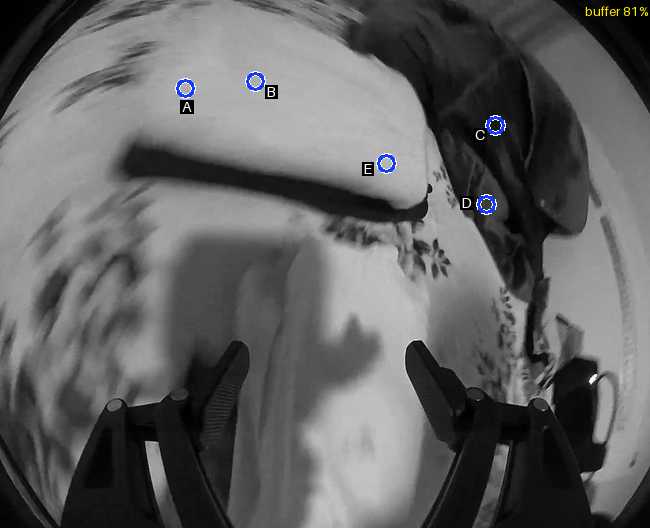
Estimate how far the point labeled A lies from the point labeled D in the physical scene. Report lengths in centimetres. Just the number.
48.4
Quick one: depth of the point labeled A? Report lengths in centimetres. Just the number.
12.5
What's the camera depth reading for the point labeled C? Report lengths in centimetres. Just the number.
34.9
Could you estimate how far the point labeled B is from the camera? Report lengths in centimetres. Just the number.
14.6
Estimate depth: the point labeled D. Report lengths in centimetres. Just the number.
38.8
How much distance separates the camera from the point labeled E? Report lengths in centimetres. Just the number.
21.7
